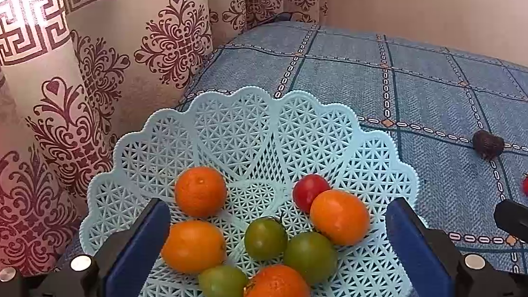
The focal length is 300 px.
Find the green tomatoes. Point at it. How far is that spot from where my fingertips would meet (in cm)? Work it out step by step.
Where the fingertips would meet: pixel (274, 199), depth ~ 13.1 cm
Green tomatoes: pixel (265, 238), depth ~ 17.1 cm
Ahead = object depth - fingertip depth = 17.1 - 13.1 = 4.0 cm
Right of the fingertips ~ -0.5 cm
Down from the fingertips ~ 3.6 cm
Straight-line distance = sqrt(ahead**2 + right**2 + down**2) = sqrt(4.0**2 + (-0.5)**2 + 3.6**2) = 5.4 cm
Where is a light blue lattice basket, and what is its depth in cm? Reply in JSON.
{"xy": [380, 158], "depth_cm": 20.4}
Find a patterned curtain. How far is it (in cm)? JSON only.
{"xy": [53, 77], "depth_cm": 16.8}
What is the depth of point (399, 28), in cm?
103.3
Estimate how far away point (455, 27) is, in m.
0.94
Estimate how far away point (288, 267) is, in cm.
14.8
